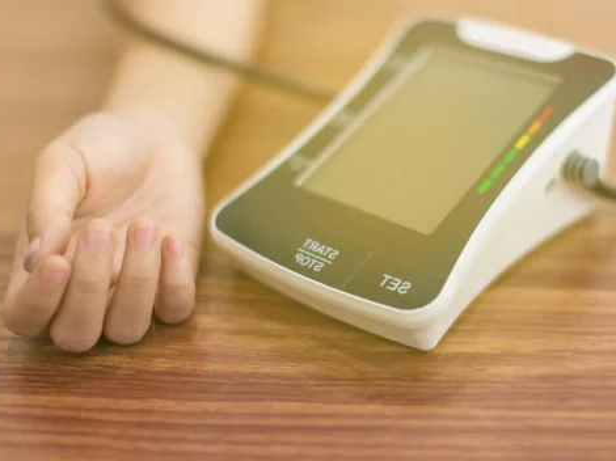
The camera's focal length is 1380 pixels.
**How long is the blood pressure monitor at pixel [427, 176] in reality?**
138mm.

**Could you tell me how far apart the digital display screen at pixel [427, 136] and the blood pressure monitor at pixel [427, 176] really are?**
21mm.

